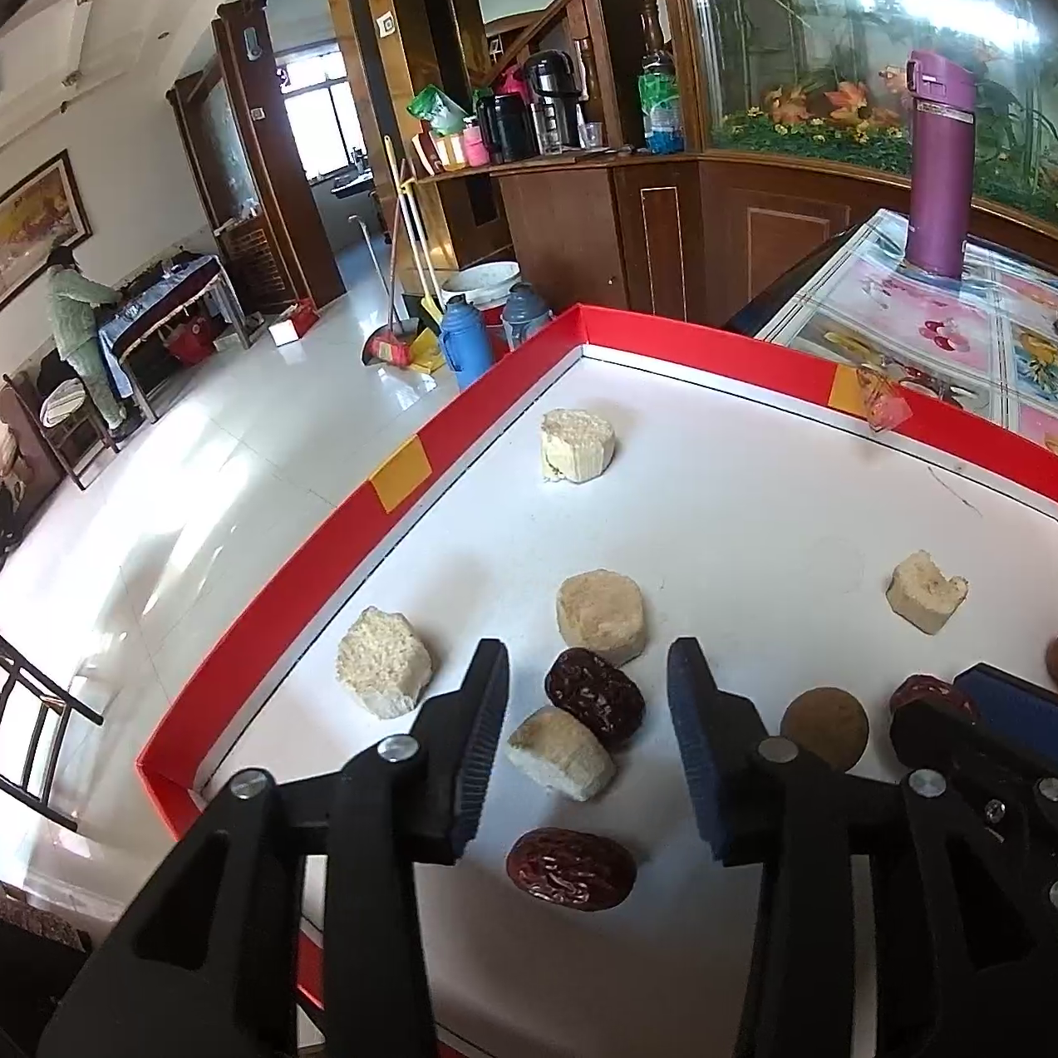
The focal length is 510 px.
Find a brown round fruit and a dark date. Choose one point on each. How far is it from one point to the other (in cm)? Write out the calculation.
Brown round fruit: pixel (825, 726), depth ~ 10.2 cm
Dark date: pixel (595, 697), depth ~ 11.6 cm
Difference in the image plane ~ 5.3 cm
Depth difference = 11.6 - 10.2 = 1.4 cm
Distance = sqrt(difference in the image plane**2 + depth difference**2) = sqrt(5.3**2 + 1.4**2) = 5.5 cm
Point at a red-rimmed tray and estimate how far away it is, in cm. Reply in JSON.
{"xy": [391, 485], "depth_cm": 16.7}
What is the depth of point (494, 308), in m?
1.58
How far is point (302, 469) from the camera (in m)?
1.61
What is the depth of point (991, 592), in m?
0.14
